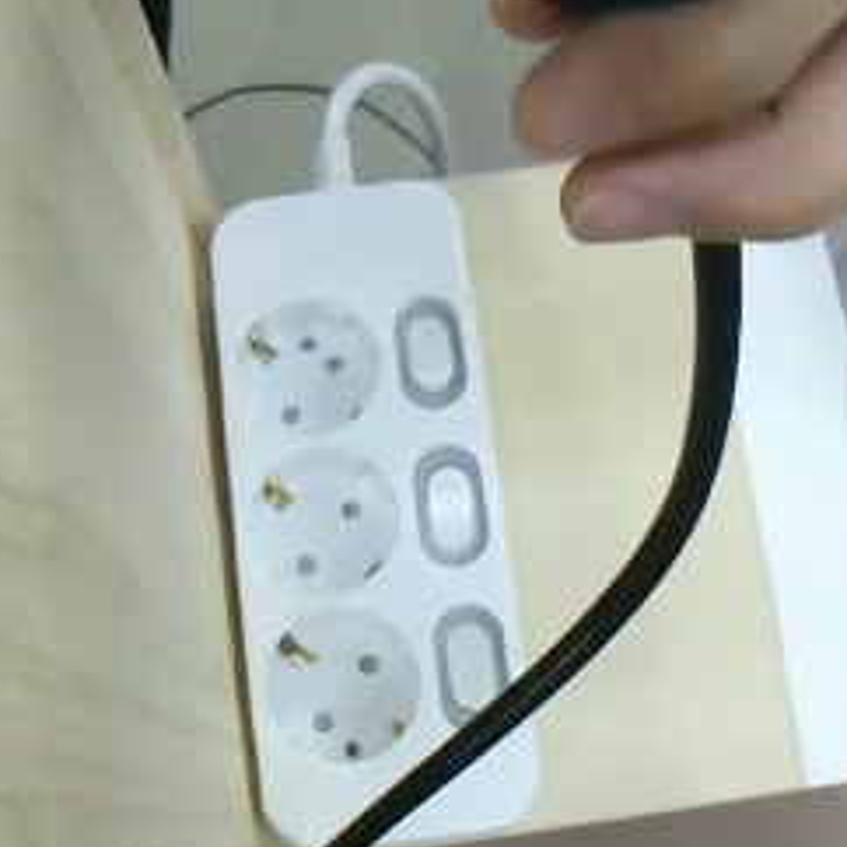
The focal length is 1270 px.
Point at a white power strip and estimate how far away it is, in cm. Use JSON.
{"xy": [358, 428], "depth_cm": 32.2}
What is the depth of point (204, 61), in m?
1.454
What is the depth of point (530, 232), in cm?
37.2
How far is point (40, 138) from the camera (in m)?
0.182
